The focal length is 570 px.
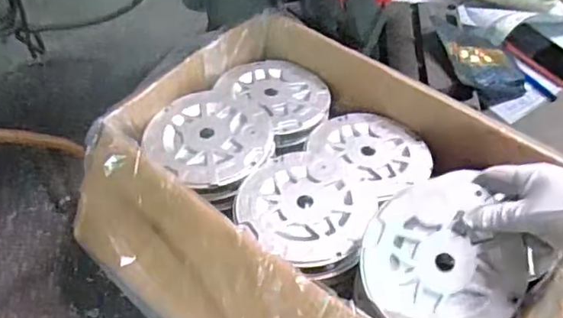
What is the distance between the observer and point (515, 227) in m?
0.450

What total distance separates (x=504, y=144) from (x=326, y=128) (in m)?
0.194

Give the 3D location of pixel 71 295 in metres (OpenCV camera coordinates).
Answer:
(-0.255, 0.165, 0.709)

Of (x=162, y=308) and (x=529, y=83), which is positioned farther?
(x=529, y=83)

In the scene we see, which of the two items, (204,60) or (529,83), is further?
(529,83)

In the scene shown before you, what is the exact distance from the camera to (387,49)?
35.25 inches

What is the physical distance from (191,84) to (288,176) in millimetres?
173

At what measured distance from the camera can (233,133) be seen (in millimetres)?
619

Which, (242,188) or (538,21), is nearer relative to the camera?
(242,188)

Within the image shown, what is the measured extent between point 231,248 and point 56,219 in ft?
1.228

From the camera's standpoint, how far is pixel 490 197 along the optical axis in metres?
0.482

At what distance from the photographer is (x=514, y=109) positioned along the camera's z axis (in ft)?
2.987

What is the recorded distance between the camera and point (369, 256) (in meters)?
0.485

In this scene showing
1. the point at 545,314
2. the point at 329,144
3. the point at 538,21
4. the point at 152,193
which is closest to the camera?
the point at 545,314

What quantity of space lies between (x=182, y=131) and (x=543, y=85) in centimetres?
63.2

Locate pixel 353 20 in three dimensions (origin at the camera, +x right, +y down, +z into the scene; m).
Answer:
(0.101, -0.194, 0.801)

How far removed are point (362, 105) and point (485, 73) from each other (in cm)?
30.4

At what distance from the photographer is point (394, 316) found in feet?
1.567

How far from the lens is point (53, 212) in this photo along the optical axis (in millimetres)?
781

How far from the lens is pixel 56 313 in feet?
2.279

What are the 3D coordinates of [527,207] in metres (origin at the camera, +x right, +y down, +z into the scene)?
(0.192, 0.038, 0.438)

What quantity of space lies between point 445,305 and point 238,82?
1.173 ft

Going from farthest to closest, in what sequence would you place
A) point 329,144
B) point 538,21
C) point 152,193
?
point 538,21 → point 329,144 → point 152,193
